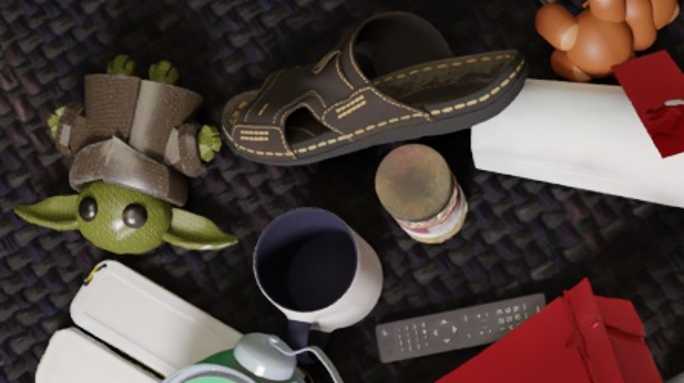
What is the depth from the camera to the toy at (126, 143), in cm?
110.7
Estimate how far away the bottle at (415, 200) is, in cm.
106.1
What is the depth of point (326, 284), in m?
1.03
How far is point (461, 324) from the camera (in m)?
1.08
